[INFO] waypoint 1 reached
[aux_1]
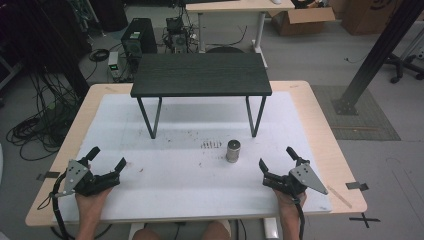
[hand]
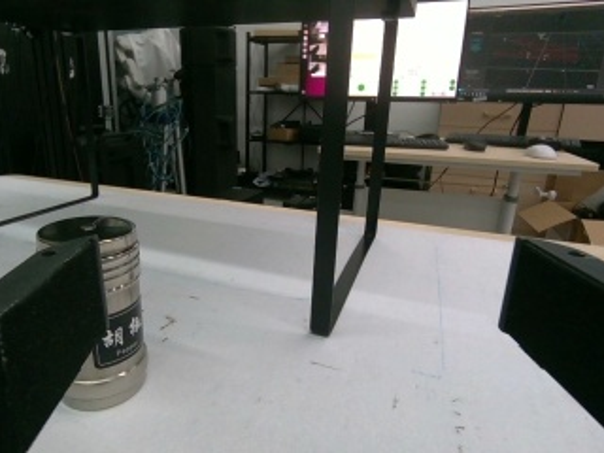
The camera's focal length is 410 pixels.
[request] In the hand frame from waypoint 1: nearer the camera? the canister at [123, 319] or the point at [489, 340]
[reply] canister at [123, 319]
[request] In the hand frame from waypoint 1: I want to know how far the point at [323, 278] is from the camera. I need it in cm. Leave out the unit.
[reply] 23.1
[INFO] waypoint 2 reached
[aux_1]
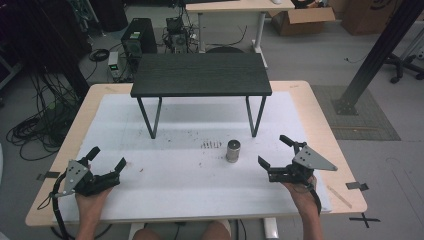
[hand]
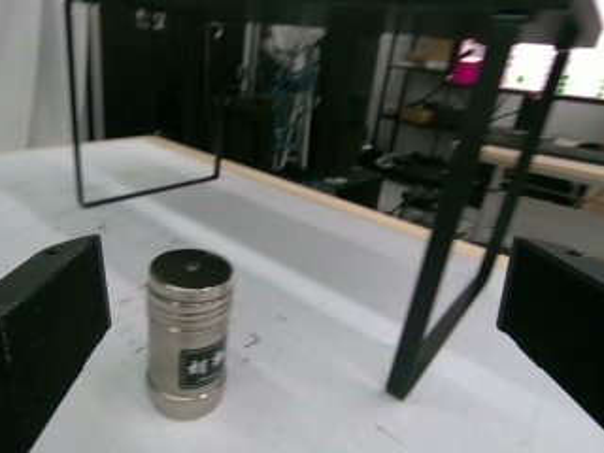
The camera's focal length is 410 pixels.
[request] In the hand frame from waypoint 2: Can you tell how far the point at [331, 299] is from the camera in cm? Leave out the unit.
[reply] 32.9
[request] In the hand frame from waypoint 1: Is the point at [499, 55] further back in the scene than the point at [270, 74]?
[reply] no
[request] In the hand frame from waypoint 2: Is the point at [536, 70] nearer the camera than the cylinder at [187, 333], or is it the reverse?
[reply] cylinder at [187, 333]
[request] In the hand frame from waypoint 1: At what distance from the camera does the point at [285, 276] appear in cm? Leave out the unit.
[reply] 32.0
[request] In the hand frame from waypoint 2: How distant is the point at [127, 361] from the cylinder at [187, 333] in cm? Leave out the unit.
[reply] 8.0
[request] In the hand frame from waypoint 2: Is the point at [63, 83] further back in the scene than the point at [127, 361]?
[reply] yes
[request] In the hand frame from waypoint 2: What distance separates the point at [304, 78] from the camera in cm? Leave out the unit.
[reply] 243.1
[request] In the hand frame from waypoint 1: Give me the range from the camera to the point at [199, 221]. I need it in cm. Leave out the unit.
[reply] 43.9
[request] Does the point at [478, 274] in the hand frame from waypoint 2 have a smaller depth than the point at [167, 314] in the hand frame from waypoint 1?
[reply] no
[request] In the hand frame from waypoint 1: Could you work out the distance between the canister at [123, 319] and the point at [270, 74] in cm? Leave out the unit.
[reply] 344.4
